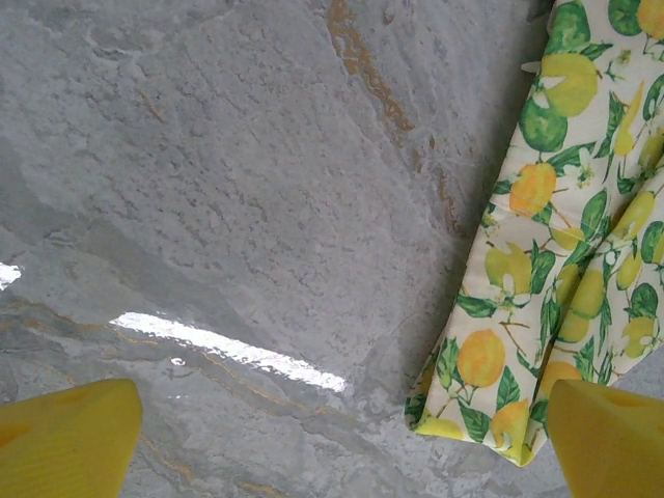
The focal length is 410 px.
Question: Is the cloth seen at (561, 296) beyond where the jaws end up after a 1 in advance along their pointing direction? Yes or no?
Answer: yes

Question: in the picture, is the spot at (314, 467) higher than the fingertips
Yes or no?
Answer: No.

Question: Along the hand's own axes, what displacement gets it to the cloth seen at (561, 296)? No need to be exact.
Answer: In the gripper frame, the offset from the fingertips to the cloth seen at (561, 296) is 4 in to the right, 1 in down and 4 in forward.

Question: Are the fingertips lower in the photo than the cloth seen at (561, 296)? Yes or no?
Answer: Yes.

